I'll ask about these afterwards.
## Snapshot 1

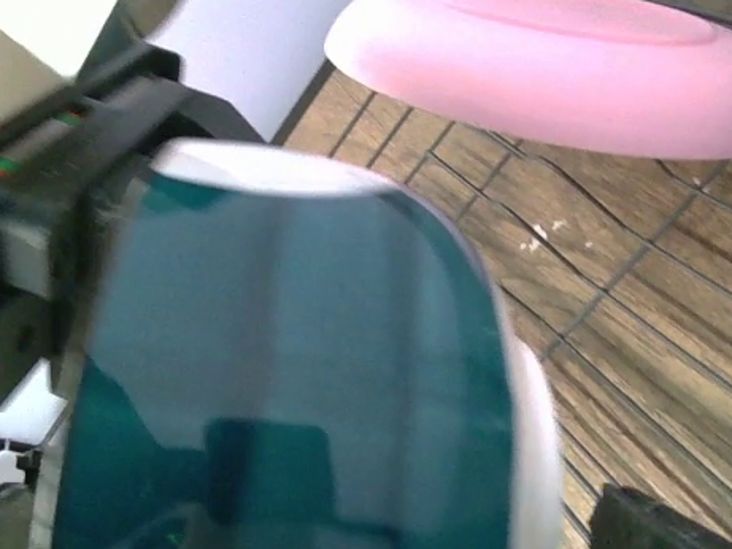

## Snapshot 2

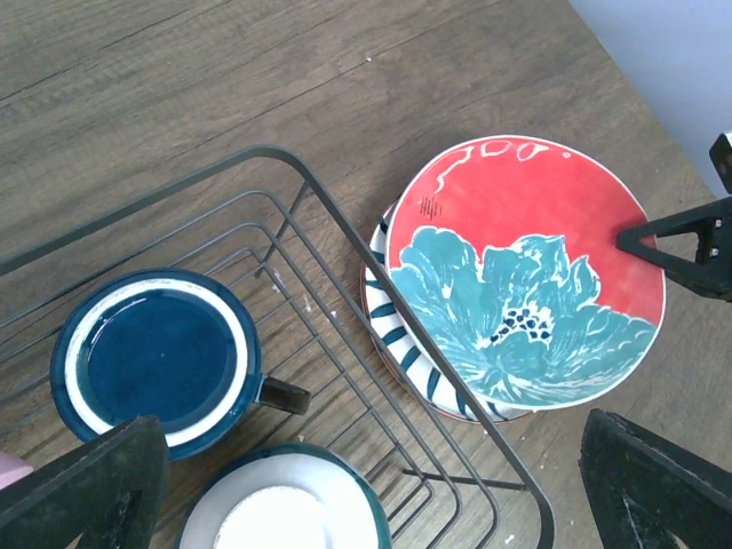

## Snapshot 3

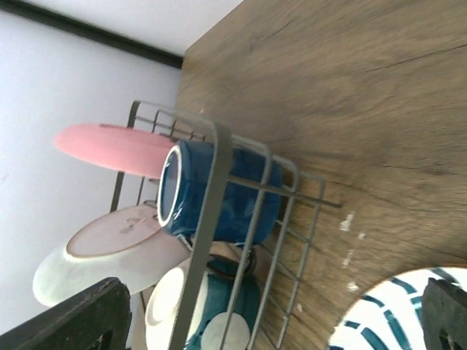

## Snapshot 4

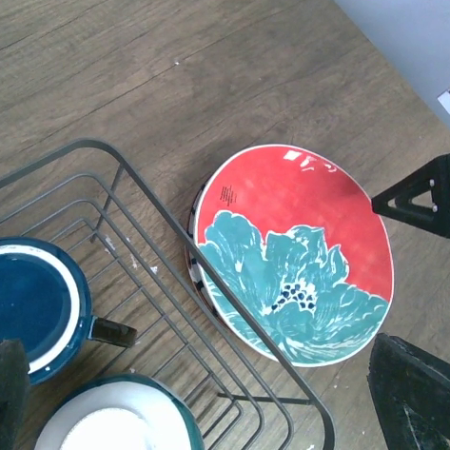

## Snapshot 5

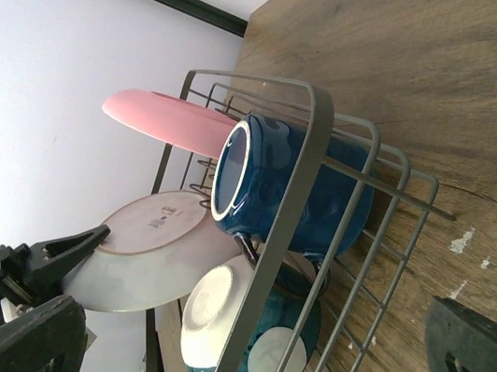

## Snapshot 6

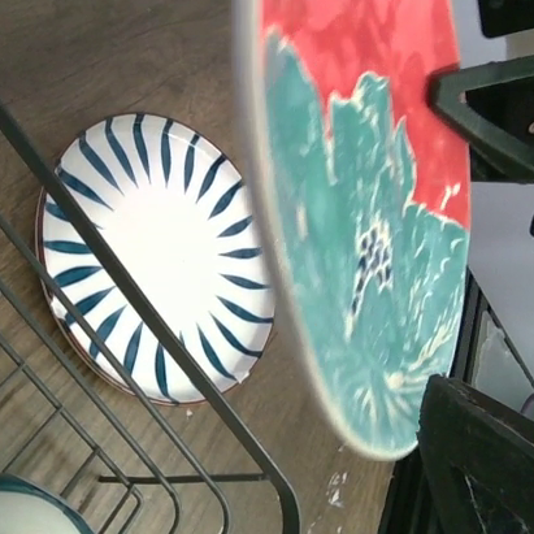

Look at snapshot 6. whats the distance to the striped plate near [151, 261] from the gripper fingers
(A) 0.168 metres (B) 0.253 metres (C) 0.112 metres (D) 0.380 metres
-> B
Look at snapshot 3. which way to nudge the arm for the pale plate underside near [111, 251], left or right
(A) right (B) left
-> B
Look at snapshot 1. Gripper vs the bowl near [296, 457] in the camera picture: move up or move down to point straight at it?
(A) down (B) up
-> B
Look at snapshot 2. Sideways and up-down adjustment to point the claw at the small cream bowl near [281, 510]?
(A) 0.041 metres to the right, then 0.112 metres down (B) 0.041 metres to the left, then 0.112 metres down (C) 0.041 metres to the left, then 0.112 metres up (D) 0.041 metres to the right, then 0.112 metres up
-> B
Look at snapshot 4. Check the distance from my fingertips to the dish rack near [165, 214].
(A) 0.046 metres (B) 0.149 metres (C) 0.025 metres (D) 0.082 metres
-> B
